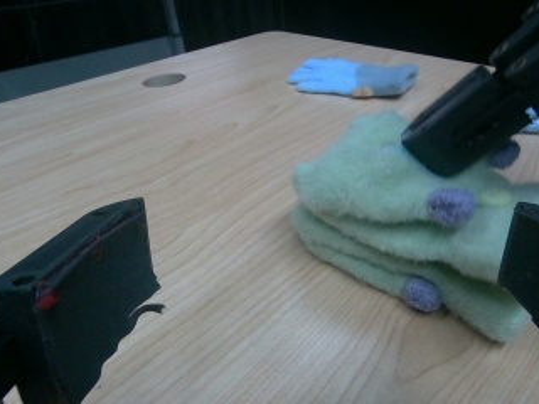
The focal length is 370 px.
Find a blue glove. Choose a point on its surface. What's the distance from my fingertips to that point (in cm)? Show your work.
Where the fingertips would meet: pixel (322, 226), depth ≈ 11.4 cm
Blue glove: pixel (327, 76), depth ≈ 37.5 cm
Forward = object depth - fingertip depth = 37.5 - 11.4 = 26.1 cm
Right of the fingertips ≈ 2.8 cm
Down from the fingertips ≈ -13.7 cm
Total distance = √(forward² + right² + down²) = √(26.1² + 2.8² + (-13.7)²) = 29.6 cm
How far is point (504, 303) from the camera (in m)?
0.134
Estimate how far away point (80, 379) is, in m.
0.066
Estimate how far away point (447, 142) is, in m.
0.137
